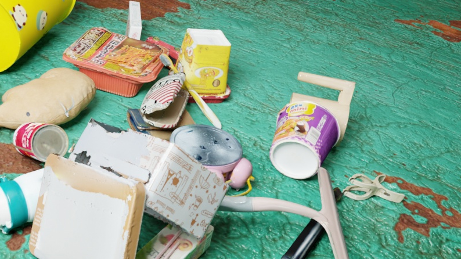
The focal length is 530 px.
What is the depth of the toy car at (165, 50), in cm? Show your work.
Endpoints: (147, 38), (176, 63)
Physical span: about 8.7 cm
Apparent span = sqrt((176 - 147)^2 + (63 - 38)^2) = 38 px
Distance = focal length * physical span / apparent span = 530 * 8.7 / 38 = 121.3 cm
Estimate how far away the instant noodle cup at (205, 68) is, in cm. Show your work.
Endpoints: (205, 29), (205, 99)
Physical span: about 14.1 cm
Apparent span = 99 - 29 = 70 px
Distance = focal length * physical span / apparent span = 530 * 14.1 / 70 = 106.8 cm
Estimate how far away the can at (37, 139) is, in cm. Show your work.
Endpoints: (13, 142), (68, 142)
Physical span: about 8.2 cm
Apparent span = 68 - 13 = 55 px
Distance = focal length * physical span / apparent span = 530 * 8.2 / 55 = 79.0 cm
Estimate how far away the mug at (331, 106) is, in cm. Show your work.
Endpoints: (350, 81), (337, 143)
Physical span: about 11.7 cm
Apparent span = sqrt((350 - 337)^2 + (143 - 81)^2) = 63 px
Distance = focal length * physical span / apparent span = 530 * 11.7 / 63 = 98.4 cm
